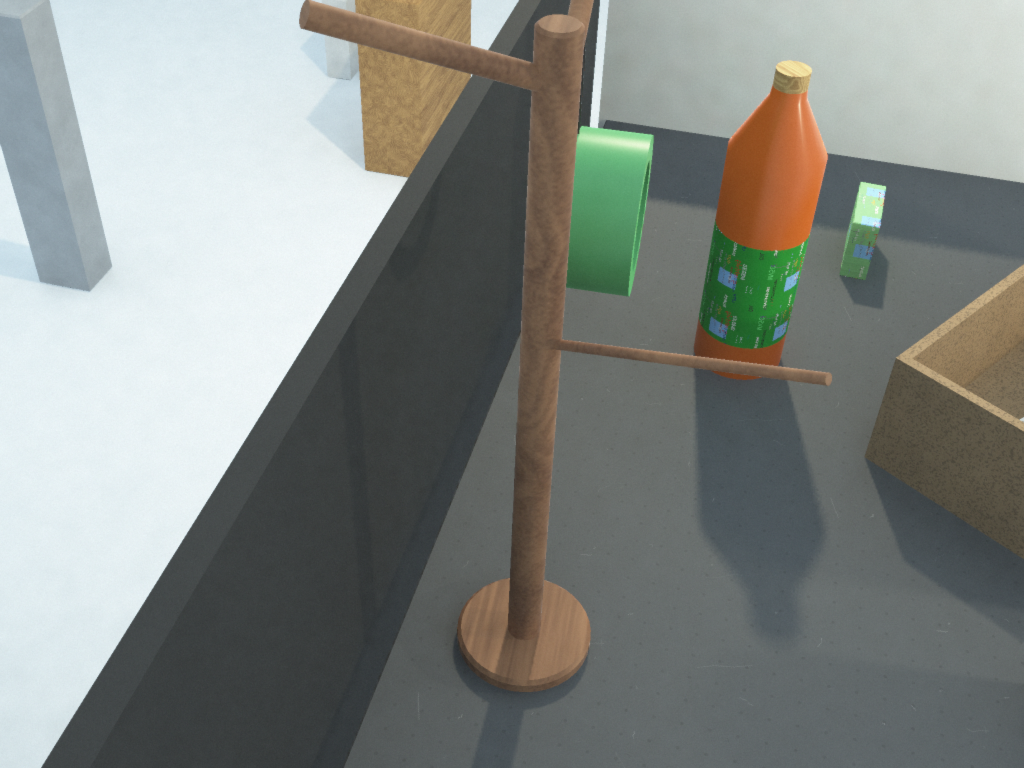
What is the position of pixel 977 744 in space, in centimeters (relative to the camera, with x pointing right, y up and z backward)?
(34.3, -26.5, -86.8)

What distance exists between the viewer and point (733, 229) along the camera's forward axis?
1072mm

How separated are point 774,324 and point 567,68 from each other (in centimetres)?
58.7

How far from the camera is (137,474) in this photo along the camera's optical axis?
2309 mm

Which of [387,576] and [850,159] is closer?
[387,576]

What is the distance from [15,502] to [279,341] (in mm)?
658

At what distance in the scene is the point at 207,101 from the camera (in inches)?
135.69

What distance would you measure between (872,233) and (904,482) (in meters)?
0.319

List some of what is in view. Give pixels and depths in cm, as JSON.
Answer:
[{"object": "bottle", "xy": [762, 226], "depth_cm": 105.3}]

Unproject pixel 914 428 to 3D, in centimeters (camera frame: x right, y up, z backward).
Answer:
(35.2, -3.9, -103.3)

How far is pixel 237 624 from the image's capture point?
2.128 ft

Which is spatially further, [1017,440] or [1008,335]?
[1008,335]

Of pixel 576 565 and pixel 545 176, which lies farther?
pixel 576 565

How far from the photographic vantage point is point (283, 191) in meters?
3.094

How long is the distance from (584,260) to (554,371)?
0.085 meters

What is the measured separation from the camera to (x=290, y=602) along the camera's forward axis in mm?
731

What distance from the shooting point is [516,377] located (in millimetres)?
1163

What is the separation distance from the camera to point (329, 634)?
2.716 feet
